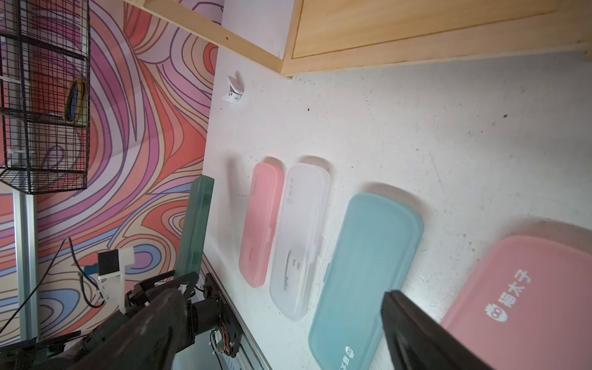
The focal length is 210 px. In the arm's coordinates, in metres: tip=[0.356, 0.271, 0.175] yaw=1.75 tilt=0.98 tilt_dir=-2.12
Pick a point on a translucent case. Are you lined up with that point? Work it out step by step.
Translucent case: at (307, 178)
Going straight down, the gripper lands at: (407, 256)
Error right in the picture ~ -0.120 m
Error up in the picture ~ 0.083 m
Picture right, in the arm's axes = (cos(yaw), sin(yaw)) = (cos(1.75), sin(1.75)) = (-0.178, 0.984)
Picture up, in the arm's axes = (-sin(yaw), cos(yaw)) = (-0.984, -0.178)
Move = error right * picture right + error up * picture up = -0.120 * (-0.178, 0.984) + 0.083 * (-0.984, -0.178) = (-0.060, -0.133) m
Target = tip + move = (0.356, 0.271) + (-0.060, -0.133) = (0.296, 0.138) m
Length of the move = sqrt((-0.060)**2 + (-0.133)**2) = 0.146 m
Lined up (within 0.02 m)? 0.146 >= 0.02, so no
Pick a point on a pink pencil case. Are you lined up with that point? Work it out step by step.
Pink pencil case: at (266, 182)
Going straight down, the gripper lands at: (407, 256)
Error right in the picture ~ -0.220 m
Error up in the picture ~ 0.086 m
Picture right, in the arm's axes = (cos(yaw), sin(yaw)) = (cos(1.75), sin(1.75)) = (-0.178, 0.984)
Picture up, in the arm's axes = (-sin(yaw), cos(yaw)) = (-0.984, -0.178)
Move = error right * picture right + error up * picture up = -0.220 * (-0.178, 0.984) + 0.086 * (-0.984, -0.178) = (-0.045, -0.232) m
Target = tip + move = (0.356, 0.271) + (-0.045, -0.232) = (0.311, 0.039) m
Length of the move = sqrt((-0.045)**2 + (-0.232)**2) = 0.236 m
Lined up (within 0.02 m)? 0.236 >= 0.02, so no
